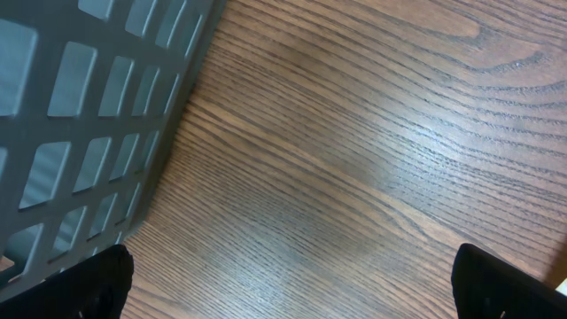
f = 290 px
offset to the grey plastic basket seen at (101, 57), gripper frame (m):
0.069 left / 0.060 up / 0.044 forward
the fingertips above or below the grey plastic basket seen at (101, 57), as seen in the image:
below
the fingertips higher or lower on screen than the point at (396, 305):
higher
